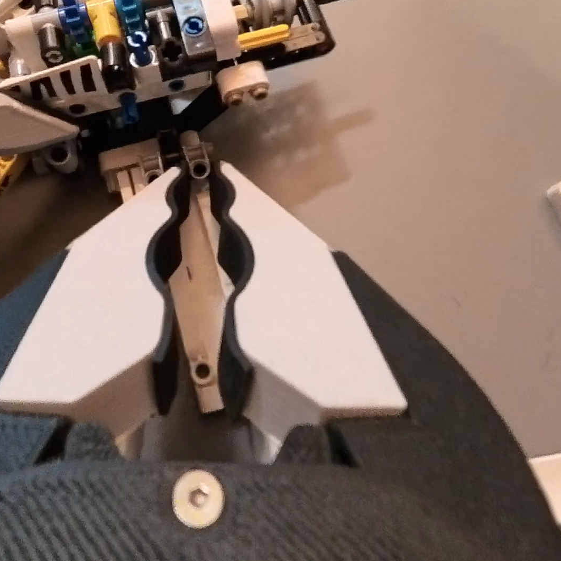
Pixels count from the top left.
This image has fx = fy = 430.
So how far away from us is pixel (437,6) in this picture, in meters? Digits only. 0.175
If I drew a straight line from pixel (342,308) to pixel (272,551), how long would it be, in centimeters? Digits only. 4.3
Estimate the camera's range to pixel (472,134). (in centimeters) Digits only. 16.7
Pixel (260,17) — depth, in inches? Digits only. 4.8
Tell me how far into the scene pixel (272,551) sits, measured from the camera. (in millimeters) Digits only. 52
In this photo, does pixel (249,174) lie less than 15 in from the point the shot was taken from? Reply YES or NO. YES
